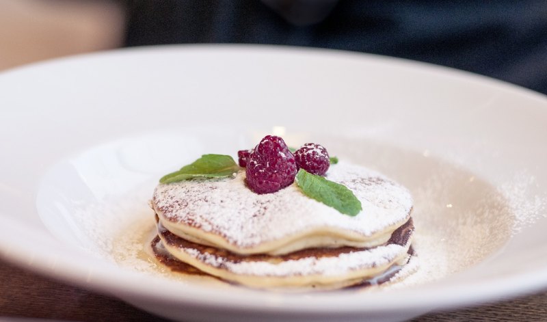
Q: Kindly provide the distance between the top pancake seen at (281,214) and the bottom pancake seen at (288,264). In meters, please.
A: 0.019 meters
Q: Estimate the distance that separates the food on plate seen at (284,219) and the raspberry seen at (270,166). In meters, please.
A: 0.029 meters
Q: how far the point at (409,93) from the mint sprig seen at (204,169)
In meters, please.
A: 0.156 meters
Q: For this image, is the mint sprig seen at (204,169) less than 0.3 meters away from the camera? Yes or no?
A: no
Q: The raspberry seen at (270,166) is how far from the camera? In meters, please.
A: 0.329 meters
